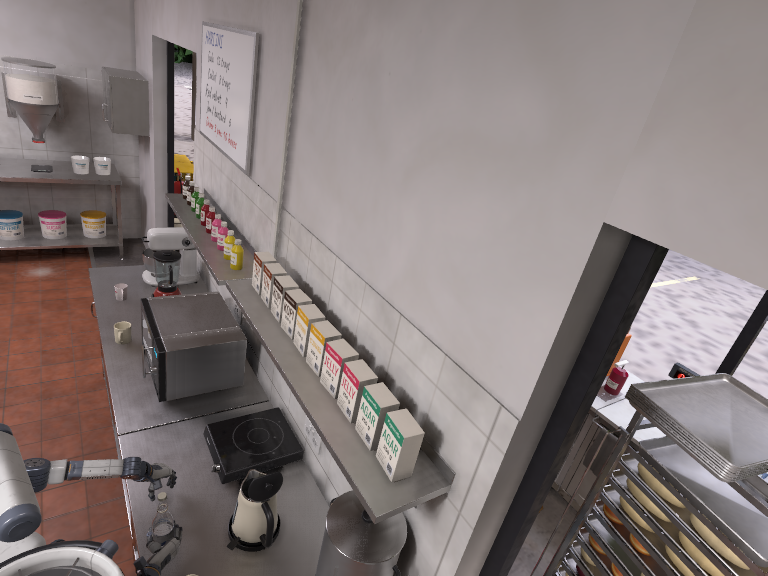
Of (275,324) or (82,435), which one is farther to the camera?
(82,435)

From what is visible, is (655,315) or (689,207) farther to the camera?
(655,315)

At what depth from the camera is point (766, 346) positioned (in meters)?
6.532

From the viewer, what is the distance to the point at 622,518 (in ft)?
5.455

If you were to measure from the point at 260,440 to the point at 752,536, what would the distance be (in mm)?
1723

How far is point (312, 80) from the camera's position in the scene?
1.644 metres

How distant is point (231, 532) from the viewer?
1.625 meters

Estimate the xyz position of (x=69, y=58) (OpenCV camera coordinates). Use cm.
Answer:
(-308.7, -225.2, 456.6)

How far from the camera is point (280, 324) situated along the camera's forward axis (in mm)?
1704

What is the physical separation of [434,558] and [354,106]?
1.333 meters

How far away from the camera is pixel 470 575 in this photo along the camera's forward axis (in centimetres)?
128.6

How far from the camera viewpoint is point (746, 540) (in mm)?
1377

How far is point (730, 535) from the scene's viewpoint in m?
1.360

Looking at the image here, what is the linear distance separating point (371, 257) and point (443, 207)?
35.8 centimetres

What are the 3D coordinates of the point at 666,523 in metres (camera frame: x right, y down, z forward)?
(0.965, 0.804, 1.589)

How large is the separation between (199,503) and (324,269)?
981 mm

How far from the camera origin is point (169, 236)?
2.962m

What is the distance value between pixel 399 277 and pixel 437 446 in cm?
46.7

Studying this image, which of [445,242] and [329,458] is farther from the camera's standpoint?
[329,458]

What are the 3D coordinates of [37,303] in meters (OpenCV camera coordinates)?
(-3.061, 0.137, 4.110)

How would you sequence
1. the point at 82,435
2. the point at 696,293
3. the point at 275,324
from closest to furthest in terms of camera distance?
1. the point at 275,324
2. the point at 82,435
3. the point at 696,293

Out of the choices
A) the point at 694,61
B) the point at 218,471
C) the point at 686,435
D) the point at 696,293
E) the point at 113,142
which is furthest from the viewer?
the point at 696,293

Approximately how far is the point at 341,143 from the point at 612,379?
99.41 inches
